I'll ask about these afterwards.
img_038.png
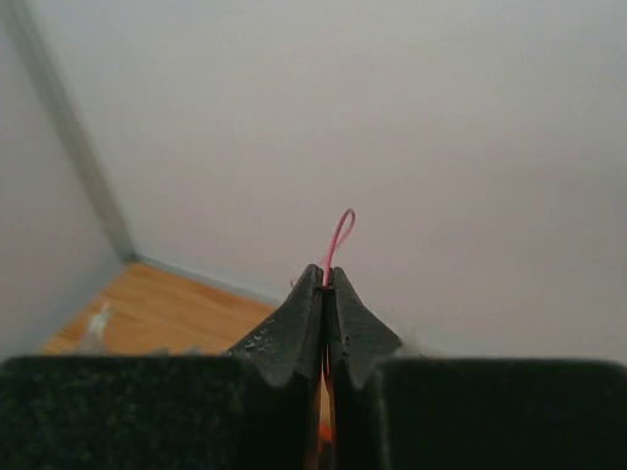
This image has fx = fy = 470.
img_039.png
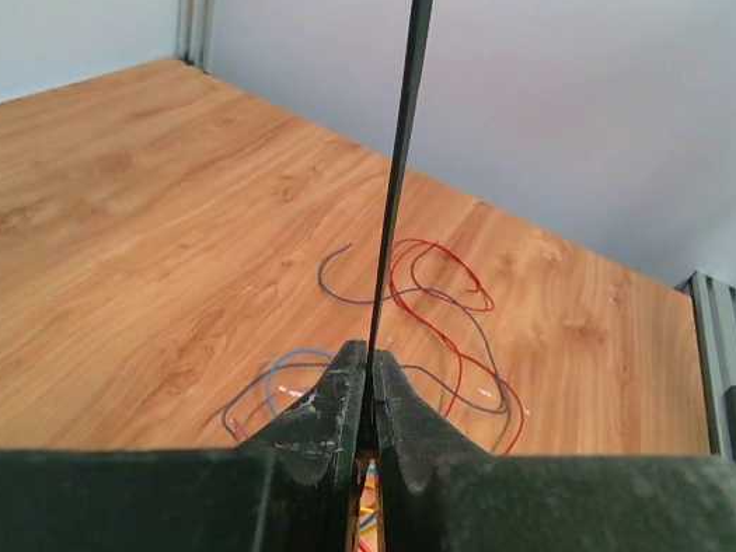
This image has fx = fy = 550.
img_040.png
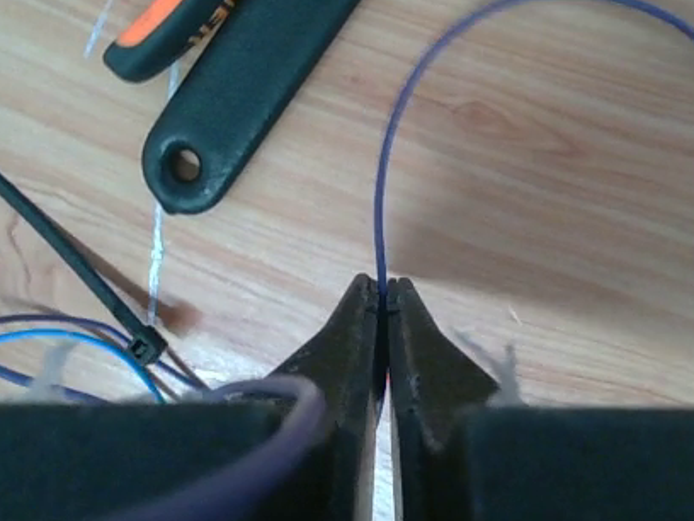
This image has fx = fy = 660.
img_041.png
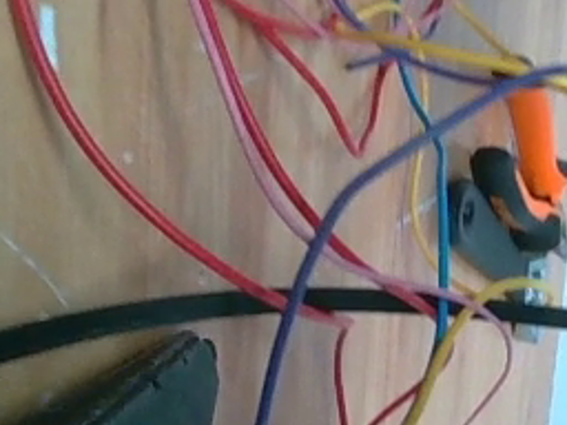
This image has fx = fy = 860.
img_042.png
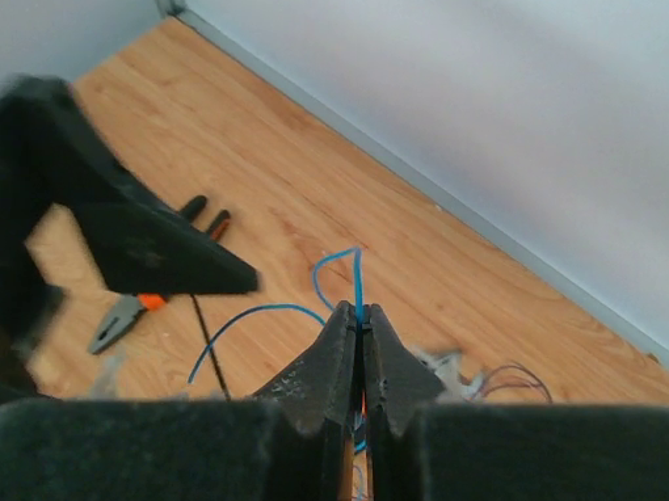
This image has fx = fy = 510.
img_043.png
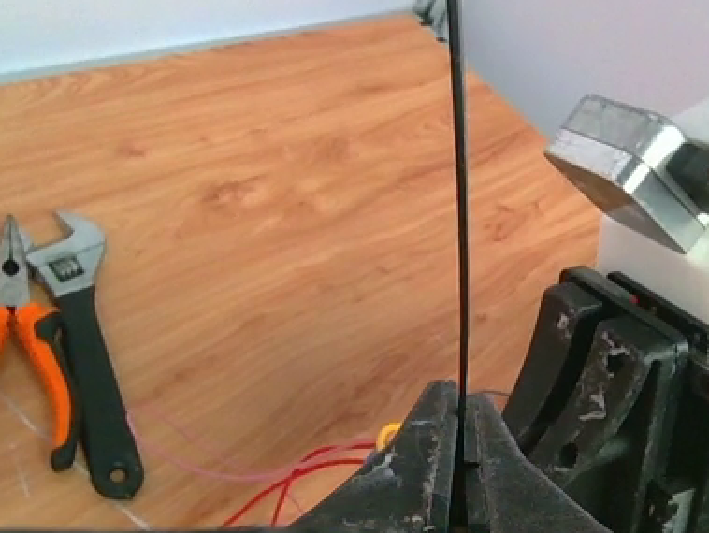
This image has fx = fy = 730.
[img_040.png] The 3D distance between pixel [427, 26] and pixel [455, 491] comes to 123 millimetres.
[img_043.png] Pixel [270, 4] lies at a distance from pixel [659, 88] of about 395 millimetres.
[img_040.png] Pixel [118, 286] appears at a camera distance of 188 millimetres.
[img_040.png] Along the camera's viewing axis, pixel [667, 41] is 128 millimetres out.
